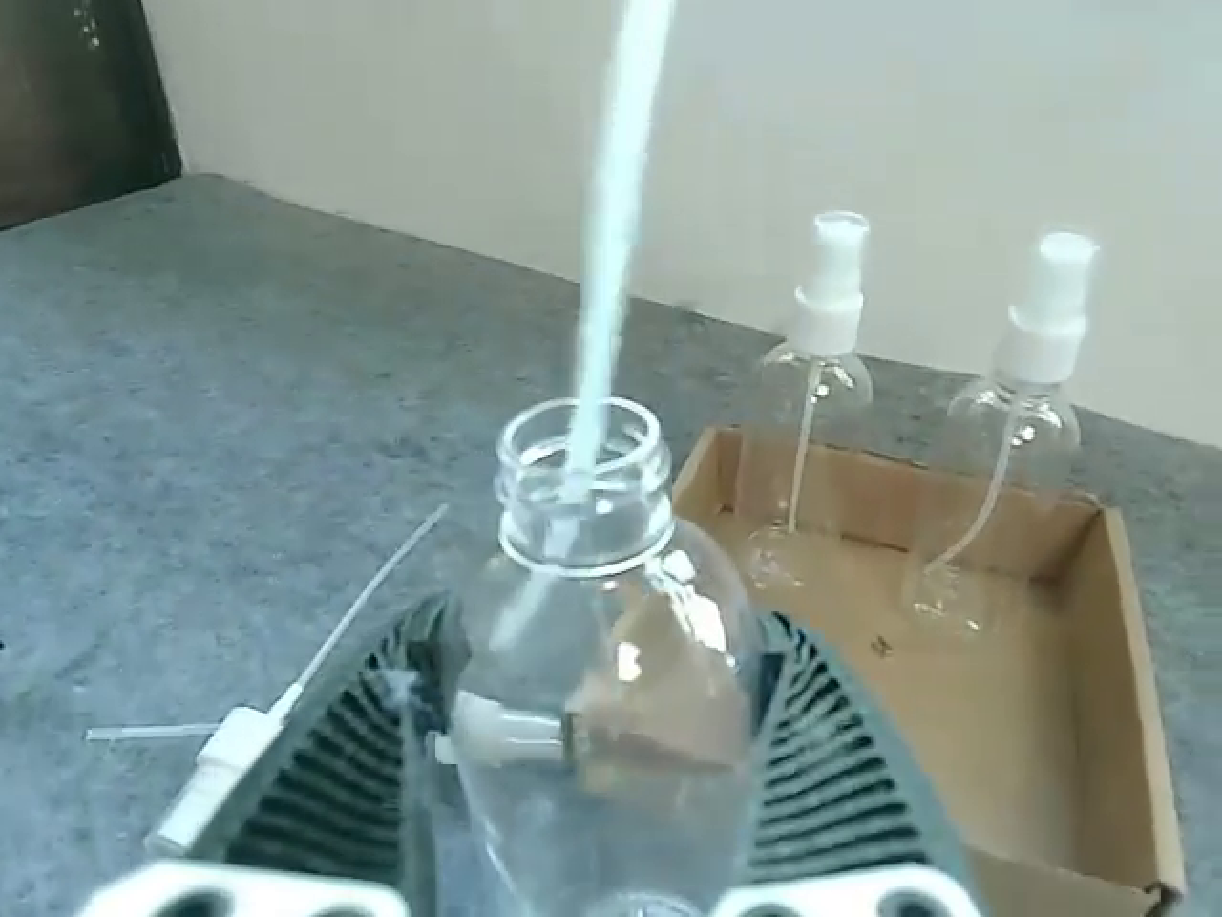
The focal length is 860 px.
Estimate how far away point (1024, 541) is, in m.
0.29
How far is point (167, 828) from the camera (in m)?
0.24
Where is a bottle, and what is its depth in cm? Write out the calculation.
Location: (604, 705)
Endpoints: (470, 650), (756, 669)
Size in pixels = sqrt((756 - 470)^2 + (669 - 650)^2) = 287 px
Physical size ≈ 3.5 cm
Distance from the camera = focal length * physical size / size in pixels = 860 * 3.5 / 287 = 10.5 cm
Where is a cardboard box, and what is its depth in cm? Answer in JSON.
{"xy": [1033, 725], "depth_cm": 28.0}
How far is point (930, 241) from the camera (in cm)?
43.4
